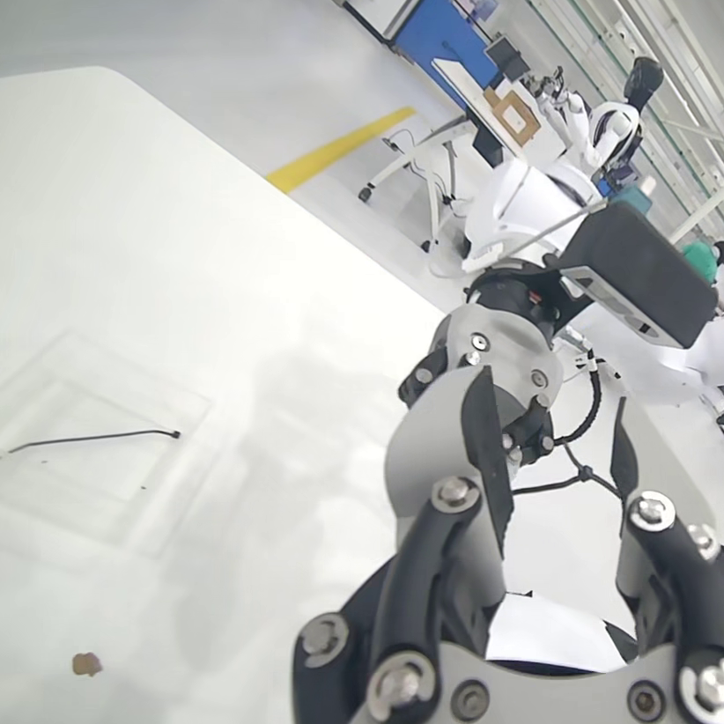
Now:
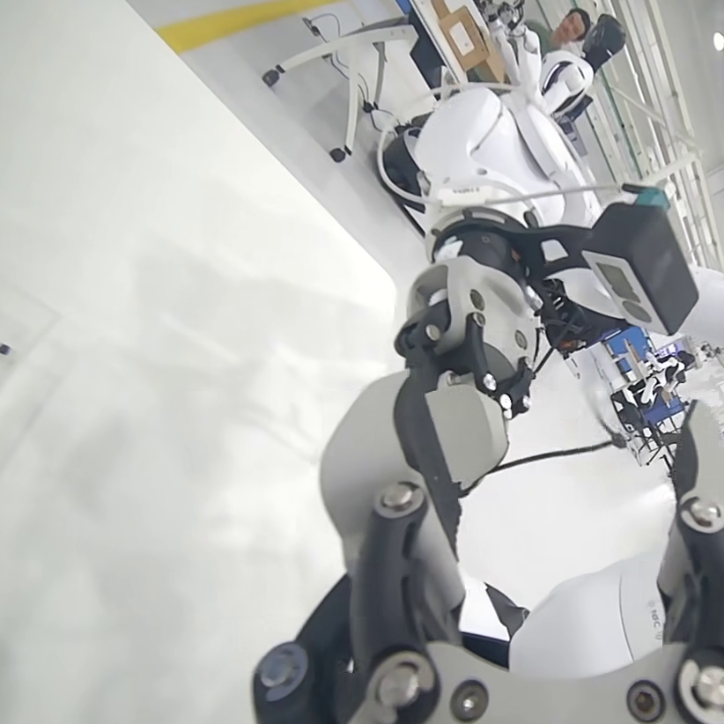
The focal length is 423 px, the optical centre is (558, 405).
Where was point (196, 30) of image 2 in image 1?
[300, 169]
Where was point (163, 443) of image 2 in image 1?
[294, 495]
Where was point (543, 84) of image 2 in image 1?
[593, 138]
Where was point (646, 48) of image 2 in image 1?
[689, 74]
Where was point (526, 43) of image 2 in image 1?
[571, 106]
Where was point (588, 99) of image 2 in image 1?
[639, 138]
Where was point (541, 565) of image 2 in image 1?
hidden
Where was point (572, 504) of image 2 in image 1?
hidden
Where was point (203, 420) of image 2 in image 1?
[324, 474]
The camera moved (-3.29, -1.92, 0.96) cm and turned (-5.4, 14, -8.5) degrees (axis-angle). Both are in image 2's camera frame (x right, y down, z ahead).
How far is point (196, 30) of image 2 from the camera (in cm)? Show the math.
In image 1: (300, 169)
Lens distortion: too large to triangulate
Depth by eye ≈ 141.7 cm
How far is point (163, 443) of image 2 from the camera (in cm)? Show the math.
In image 1: (294, 495)
Lens distortion: too large to triangulate
Depth by eye ≈ 26.3 cm
